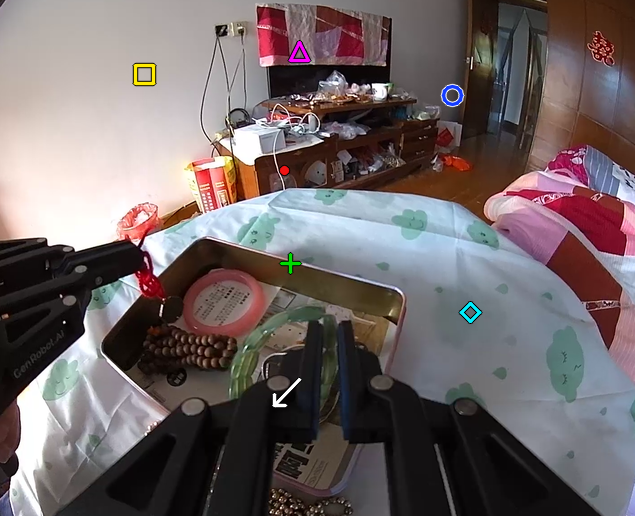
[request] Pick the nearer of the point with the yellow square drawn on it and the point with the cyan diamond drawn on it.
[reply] the point with the cyan diamond drawn on it
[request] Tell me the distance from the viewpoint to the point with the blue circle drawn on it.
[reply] Depth: 219.0 cm.
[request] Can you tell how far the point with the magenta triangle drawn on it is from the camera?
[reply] The camera is 111.9 cm from the point with the magenta triangle drawn on it.
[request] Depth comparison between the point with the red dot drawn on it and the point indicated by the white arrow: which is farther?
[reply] The point with the red dot drawn on it is the farther one.
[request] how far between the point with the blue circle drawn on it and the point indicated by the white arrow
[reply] ~303.4 cm
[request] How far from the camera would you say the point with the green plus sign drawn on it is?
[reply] I'd estimate 22.3 cm.
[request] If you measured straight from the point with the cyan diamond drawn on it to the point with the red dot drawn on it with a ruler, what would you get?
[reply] About 108.3 cm.
